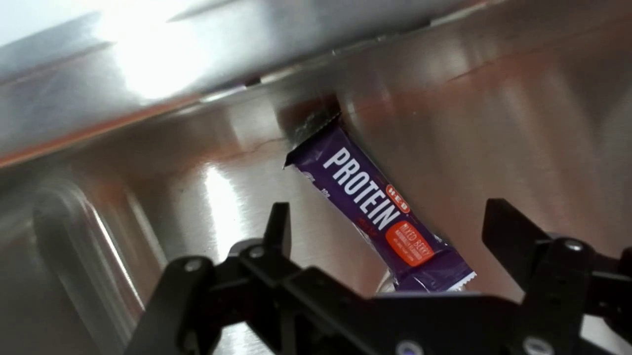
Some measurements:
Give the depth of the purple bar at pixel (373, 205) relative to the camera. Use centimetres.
Around 22.4 centimetres.
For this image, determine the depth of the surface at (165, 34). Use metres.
Somewhere near 0.113 metres.
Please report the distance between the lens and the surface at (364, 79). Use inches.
Roughly 8.7 inches from the viewpoint.
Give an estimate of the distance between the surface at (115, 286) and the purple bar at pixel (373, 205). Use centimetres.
Just about 17.1 centimetres.
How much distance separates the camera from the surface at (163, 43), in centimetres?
11.4 centimetres.
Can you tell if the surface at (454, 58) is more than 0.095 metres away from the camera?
yep
